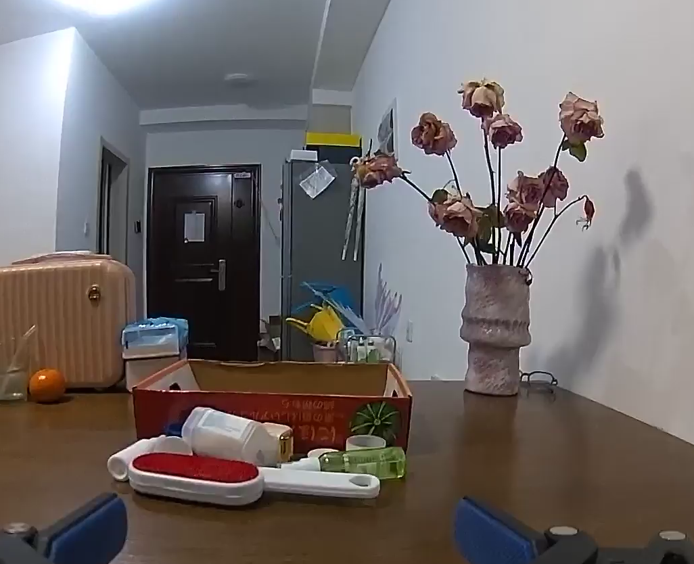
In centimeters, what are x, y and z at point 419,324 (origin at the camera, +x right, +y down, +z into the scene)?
(31.8, 18.2, 218.6)

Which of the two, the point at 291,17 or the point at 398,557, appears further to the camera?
the point at 291,17

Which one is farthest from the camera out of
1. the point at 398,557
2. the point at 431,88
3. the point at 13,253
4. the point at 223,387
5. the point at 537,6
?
the point at 13,253

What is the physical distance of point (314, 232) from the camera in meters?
3.50

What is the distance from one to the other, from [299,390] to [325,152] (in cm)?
305.3

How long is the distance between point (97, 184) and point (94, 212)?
0.23 meters

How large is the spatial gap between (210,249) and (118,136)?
5.149 ft

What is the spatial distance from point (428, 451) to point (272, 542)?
0.915 feet

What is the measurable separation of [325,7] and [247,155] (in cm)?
240.8

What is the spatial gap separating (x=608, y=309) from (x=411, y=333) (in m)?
1.45

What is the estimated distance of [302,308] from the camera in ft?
10.98

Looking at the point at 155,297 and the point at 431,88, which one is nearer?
the point at 431,88

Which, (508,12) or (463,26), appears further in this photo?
(463,26)

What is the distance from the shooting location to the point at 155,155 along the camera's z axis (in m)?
5.01

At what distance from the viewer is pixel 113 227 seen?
421.7cm

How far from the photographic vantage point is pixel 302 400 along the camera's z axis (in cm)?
55.6

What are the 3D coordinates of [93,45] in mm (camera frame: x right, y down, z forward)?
(-1799, -1878, 3140)

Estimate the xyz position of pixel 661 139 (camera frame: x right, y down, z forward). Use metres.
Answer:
(0.531, -0.266, 0.710)

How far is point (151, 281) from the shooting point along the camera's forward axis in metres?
5.00

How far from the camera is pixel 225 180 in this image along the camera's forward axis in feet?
16.86

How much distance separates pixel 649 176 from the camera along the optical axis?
2.458 ft

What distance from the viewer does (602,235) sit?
0.90 m

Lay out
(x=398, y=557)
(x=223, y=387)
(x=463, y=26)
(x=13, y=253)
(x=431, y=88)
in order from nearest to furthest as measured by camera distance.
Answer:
1. (x=398, y=557)
2. (x=223, y=387)
3. (x=463, y=26)
4. (x=431, y=88)
5. (x=13, y=253)
